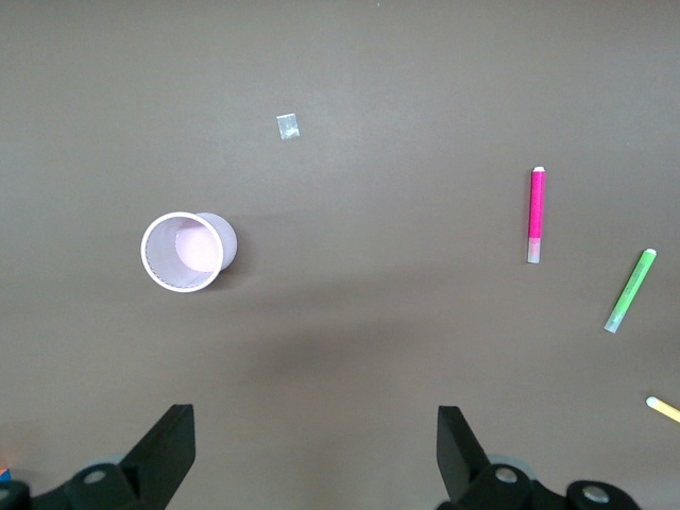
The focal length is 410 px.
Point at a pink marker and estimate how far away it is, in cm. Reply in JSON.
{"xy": [539, 172], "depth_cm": 54.9}
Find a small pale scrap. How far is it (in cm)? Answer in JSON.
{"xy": [289, 130], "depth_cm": 53.0}
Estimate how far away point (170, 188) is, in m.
0.534
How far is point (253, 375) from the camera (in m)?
0.580
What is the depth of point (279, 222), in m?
0.548
